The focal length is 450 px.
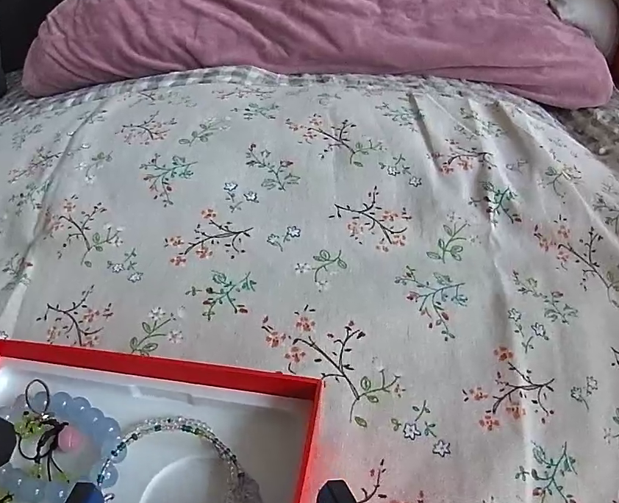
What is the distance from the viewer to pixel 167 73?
53.7cm

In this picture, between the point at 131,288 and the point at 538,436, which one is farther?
the point at 131,288

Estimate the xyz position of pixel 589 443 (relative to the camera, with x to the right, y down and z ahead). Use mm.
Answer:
(162, 89, 202)

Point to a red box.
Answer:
(298, 469)

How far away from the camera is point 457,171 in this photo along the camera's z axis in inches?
13.36

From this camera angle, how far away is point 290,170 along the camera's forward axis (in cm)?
34.4

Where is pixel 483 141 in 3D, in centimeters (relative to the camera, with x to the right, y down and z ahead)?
(15.1, -10.1, 36.8)

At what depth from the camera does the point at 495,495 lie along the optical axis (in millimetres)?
181

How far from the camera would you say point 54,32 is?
51.3 centimetres

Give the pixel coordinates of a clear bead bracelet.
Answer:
[166, 429]

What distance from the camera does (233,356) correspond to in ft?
0.79

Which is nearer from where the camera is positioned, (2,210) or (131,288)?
(131,288)

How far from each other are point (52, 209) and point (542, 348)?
14.42 inches

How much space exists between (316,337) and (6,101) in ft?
2.20

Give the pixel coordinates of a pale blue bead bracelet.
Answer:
(92, 421)

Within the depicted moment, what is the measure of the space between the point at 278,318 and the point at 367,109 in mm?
232

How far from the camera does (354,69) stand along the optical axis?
0.52 meters

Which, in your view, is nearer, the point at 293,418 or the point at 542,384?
the point at 293,418

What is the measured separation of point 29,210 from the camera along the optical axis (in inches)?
13.06

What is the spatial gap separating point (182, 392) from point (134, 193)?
20.2 centimetres
